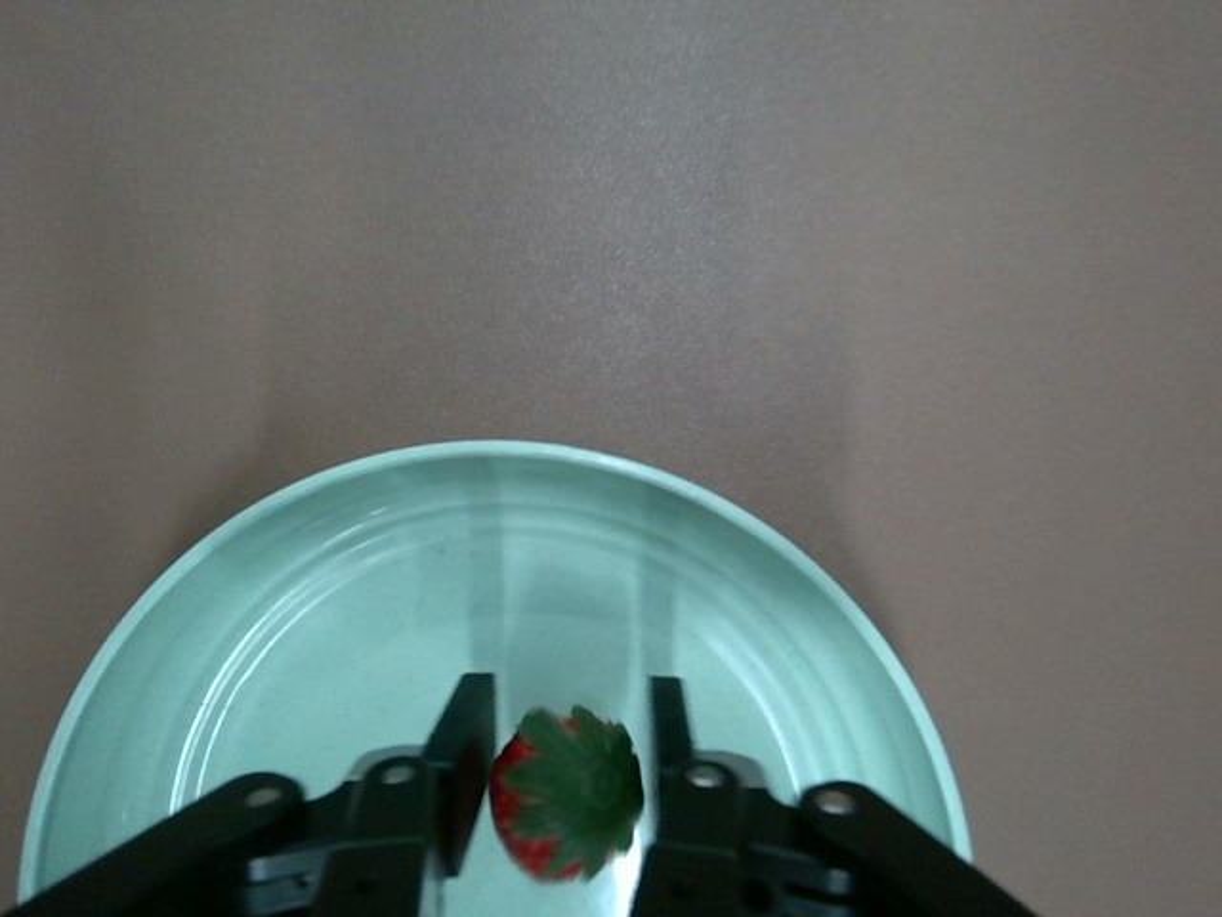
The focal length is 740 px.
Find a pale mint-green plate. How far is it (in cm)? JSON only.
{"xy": [308, 640], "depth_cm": 17.4}
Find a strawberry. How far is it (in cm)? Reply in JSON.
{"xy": [566, 797], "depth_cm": 13.1}
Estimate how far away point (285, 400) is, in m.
0.179
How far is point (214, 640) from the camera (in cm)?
16.7
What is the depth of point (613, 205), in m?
0.178
